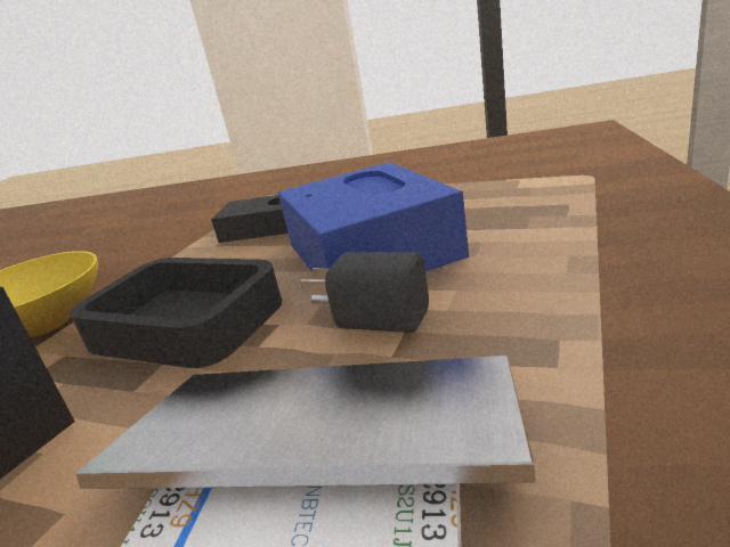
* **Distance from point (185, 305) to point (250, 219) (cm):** 10.7 cm
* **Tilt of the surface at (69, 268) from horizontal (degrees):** 57 degrees
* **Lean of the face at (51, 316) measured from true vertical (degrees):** 44 degrees
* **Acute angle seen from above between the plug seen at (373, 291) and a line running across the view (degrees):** 22 degrees
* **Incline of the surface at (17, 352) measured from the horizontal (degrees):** 90 degrees
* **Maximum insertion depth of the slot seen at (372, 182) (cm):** 0.4 cm
